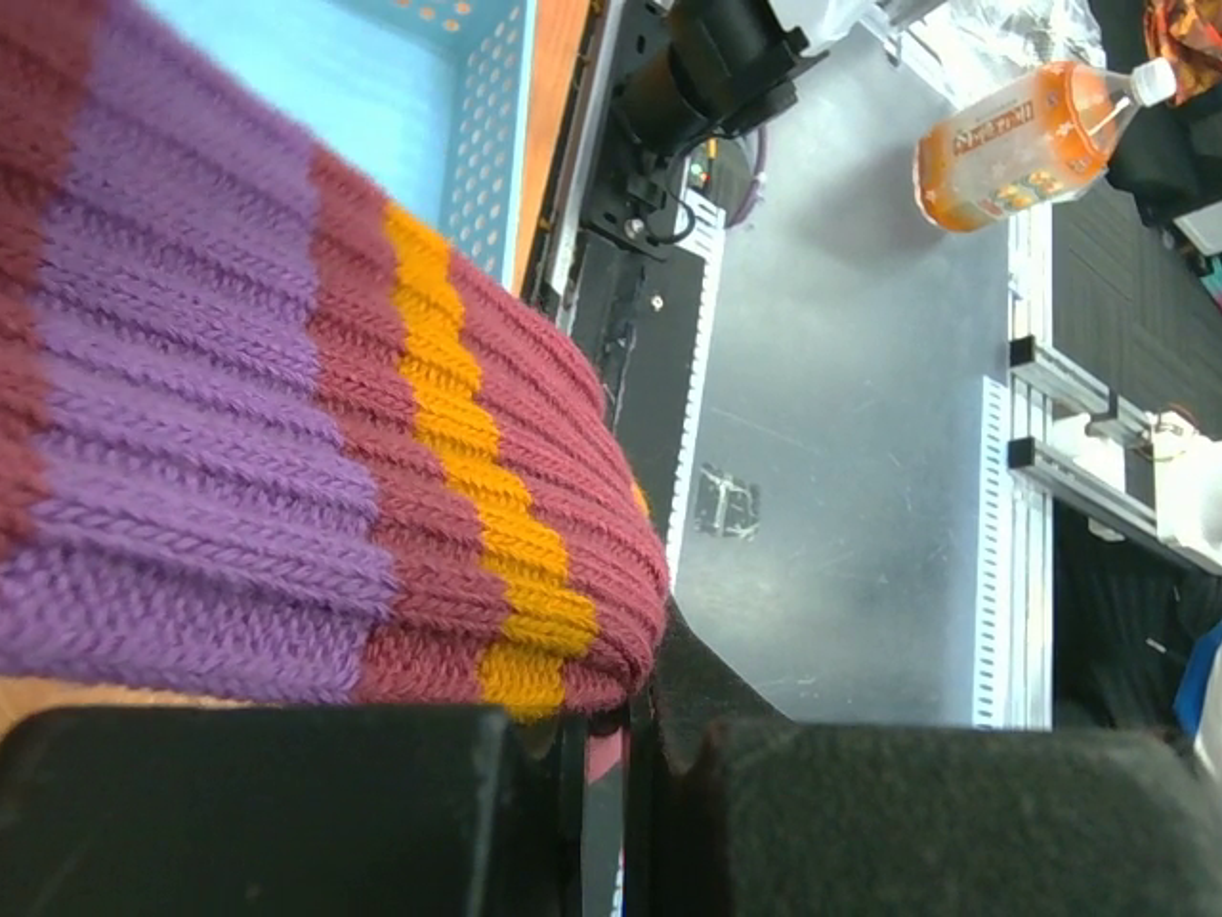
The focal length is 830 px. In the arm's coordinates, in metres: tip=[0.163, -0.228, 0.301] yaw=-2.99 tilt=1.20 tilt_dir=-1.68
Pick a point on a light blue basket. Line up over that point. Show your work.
Light blue basket: at (396, 75)
Going straight down, the gripper lands at: (270, 629)
Error right in the image ~ 0.030 m
Error up in the image ~ 0.313 m
Image right, in the arm's axes = (cos(yaw), sin(yaw)) = (cos(-2.99), sin(-2.99)) = (-0.989, -0.151)
Image up, in the arm's axes = (-sin(yaw), cos(yaw)) = (0.151, -0.989)
Move = error right * image right + error up * image up = 0.030 * (-0.989, -0.151) + 0.313 * (0.151, -0.989) = (0.018, -0.314) m
Target = tip + move = (0.163, -0.228) + (0.018, -0.314) = (0.181, -0.542) m
Distance to move = sqrt(0.018**2 + (-0.314)**2) = 0.315 m
Already lined up (within 0.02 m)? 0.315 >= 0.02, so no
